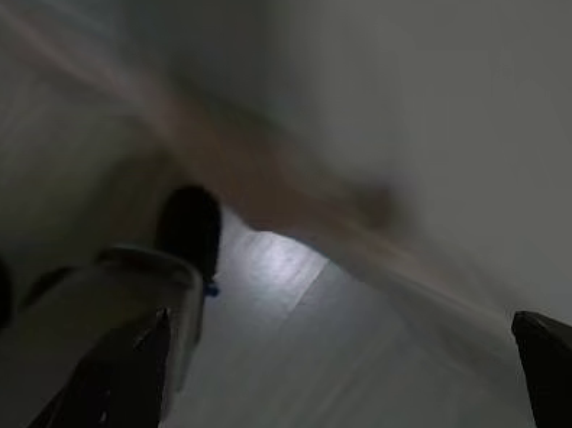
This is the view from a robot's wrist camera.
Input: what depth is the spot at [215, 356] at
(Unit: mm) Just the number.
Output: 656
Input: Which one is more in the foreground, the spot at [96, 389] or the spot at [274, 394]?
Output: spot at [96, 389]
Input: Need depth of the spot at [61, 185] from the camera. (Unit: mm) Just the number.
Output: 622
